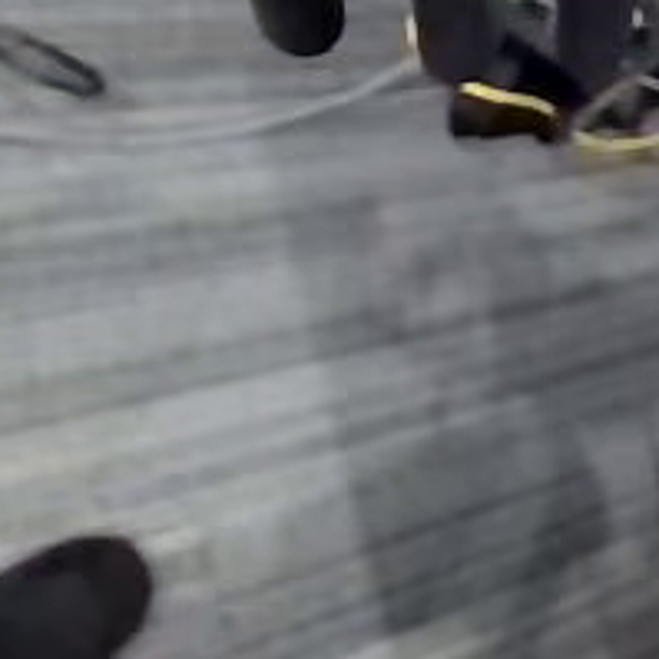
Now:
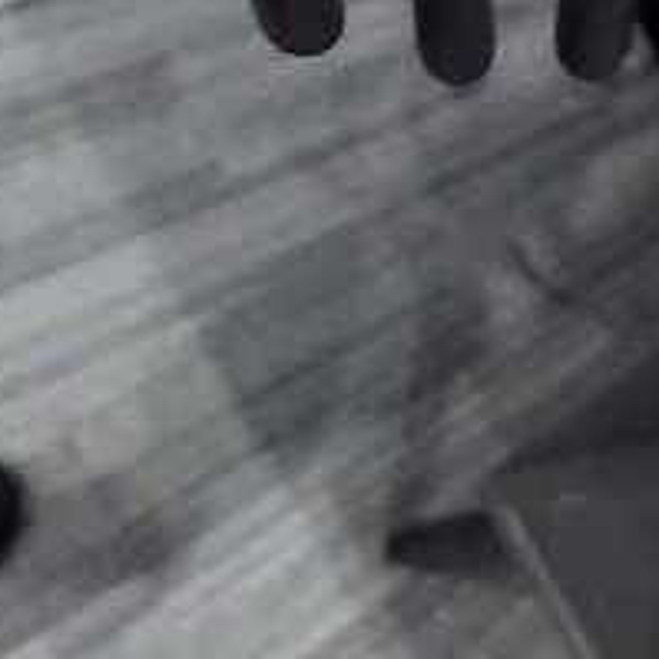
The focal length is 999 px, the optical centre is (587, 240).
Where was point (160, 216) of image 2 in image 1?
[338, 347]
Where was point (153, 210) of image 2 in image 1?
[334, 339]
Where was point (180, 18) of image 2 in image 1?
[400, 167]
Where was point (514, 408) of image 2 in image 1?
[623, 612]
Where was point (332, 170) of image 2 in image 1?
[499, 333]
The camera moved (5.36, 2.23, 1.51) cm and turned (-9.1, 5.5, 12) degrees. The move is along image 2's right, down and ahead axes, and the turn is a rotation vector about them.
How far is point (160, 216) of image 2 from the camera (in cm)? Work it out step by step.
Same point in image 1: (338, 347)
Lens distortion: small
Corrected for the turn = (338, 347) rotated by (9.1, -5.5, -12) degrees = (248, 250)
Shift in x = 248 - 160 = 88 px
Pixels from centre = 248 - 587 = -339 px
Depth = (focal length × move right - pixels from centre × move ahead) / shift = (999 × 5.36 - (-339) × 1.51) / 88 = (5354.64 - (-511.89)) / 88 = 5866.53 / 88 = 66.7 cm
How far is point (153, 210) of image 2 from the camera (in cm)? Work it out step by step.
Same point in image 1: (334, 339)
Lens distortion: small
Corrected for the turn = (334, 339) rotated by (9.1, -5.5, -12) degrees = (242, 243)
Shift in x = 242 - 153 = 89 px
Pixels from centre = 242 - 587 = -345 px
Depth = (focal length × move right - pixels from centre × move ahead) / shift = (999 × 5.36 - (-345) × 1.51) / 89 = (5354.64 - (-520.95)) / 89 = 5875.59 / 89 = 66.0 cm
